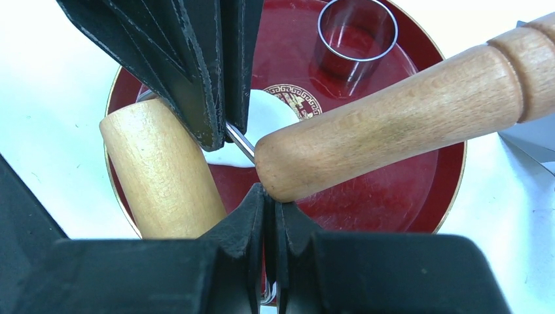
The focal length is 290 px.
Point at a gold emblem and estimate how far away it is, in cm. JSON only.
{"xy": [294, 95], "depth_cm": 27.1}
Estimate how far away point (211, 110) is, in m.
0.114
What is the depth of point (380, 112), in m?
0.089
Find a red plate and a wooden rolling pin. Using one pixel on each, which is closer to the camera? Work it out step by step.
Red plate: at (396, 199), depth ≈ 24.6 cm
Wooden rolling pin: at (486, 91), depth ≈ 7.5 cm
Comparison: 7.5 < 24.6
Closer to the camera: wooden rolling pin
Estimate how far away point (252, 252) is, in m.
0.082
